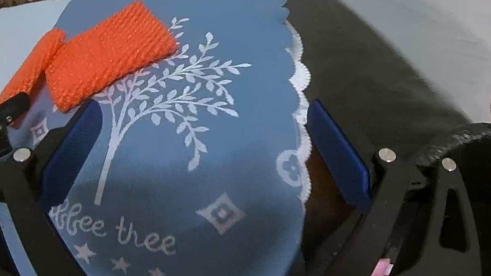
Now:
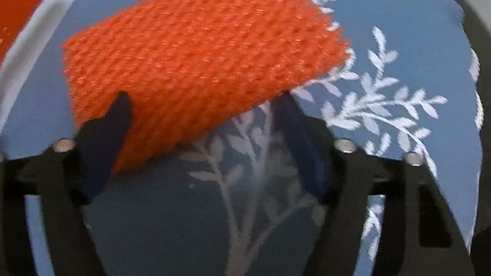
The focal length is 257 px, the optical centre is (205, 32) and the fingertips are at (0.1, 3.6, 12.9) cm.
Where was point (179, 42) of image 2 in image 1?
[83, 54]
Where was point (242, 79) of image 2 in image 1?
[114, 65]
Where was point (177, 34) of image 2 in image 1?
[82, 51]
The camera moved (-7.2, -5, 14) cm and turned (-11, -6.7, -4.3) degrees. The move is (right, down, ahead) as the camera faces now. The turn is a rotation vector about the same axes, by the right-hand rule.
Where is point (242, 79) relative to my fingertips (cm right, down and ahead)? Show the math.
Match in image 1: (114, 65)
Lens distortion: small
Corrected for the turn = (114, 65) rotated by (11, 6.7, 4.3) degrees = (147, 10)
Disparity in x = 147 - 242 = -95 px
Pixels from centre = 147 - 205 = -58 px
Depth = (focal length · move right - pixels from centre · move ahead) / disparity = (257 · (-7.2) - (-58) · 14) / (-95) = (-1850.4 - (-812)) / (-95) = -1038.4 / (-95) = 10.9 cm
Right of the camera = (x - centre x) · depth / focal length = (242 - 205) · 10.9 / 257 = 1.6 cm
Down from the camera = (y - centre y) · depth / focal length = (79 - 32) · 10.9 / 257 = 2.0 cm
Offset = (right, down, depth) - fingertips = (1.6, 2.0, 10.9) - (0.1, 3.6, 12.9) = (1.5, -1.6, -2.0) cm
Would closing now pinch that exact spot? no
